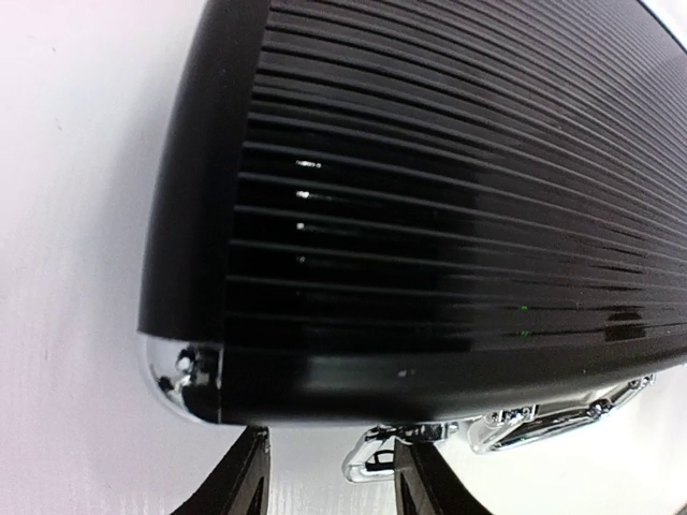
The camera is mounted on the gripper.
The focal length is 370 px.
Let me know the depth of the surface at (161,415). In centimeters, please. It's about 9.4 cm away.
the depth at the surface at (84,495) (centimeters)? Maybe 8.2 cm.
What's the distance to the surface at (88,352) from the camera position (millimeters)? That's 90 mm.
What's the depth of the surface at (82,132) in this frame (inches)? Depth: 3.8 in.
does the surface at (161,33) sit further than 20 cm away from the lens No
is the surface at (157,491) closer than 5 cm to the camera No
